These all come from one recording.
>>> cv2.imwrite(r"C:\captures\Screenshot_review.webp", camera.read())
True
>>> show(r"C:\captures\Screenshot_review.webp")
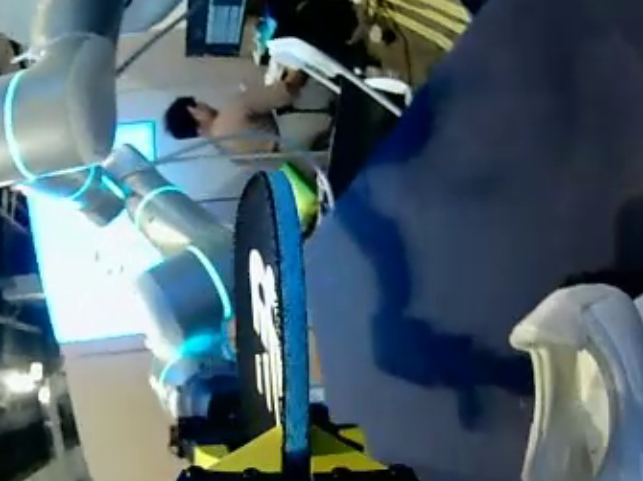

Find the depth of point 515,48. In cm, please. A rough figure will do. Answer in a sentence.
Relative to the camera, point 515,48 sits at a depth of 33 cm.
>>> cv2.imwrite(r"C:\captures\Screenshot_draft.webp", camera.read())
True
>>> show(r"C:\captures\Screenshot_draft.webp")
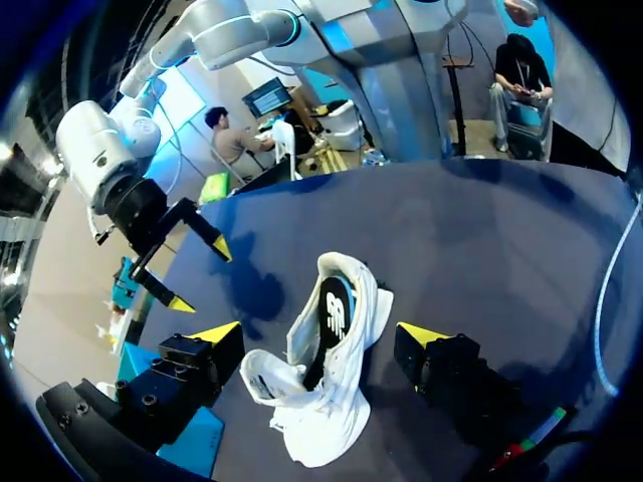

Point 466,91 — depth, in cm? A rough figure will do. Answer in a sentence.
The range from the camera to point 466,91 is 126 cm.
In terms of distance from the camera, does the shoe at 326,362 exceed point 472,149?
No.
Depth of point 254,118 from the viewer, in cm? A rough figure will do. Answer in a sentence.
Along the camera's viewing axis, point 254,118 is 223 cm out.
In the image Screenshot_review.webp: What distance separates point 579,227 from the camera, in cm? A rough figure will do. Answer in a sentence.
As far as I can tell, point 579,227 is 29 cm from the camera.
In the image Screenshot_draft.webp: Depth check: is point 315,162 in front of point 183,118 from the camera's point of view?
No.
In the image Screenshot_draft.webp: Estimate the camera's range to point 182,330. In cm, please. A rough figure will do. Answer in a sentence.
Point 182,330 lies at roughly 49 cm from the camera.
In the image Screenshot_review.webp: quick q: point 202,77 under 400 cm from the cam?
Yes.
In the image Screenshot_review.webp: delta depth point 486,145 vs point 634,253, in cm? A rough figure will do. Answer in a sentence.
Subtracting the depth of point 634,253 from that of point 486,145 gives 16 cm.
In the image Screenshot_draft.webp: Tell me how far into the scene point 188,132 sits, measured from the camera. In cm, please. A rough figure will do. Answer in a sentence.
Point 188,132 lies at roughly 147 cm from the camera.
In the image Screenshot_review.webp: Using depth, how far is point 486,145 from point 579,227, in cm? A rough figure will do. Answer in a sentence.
distance from point 486,145 to point 579,227 is roughly 14 cm
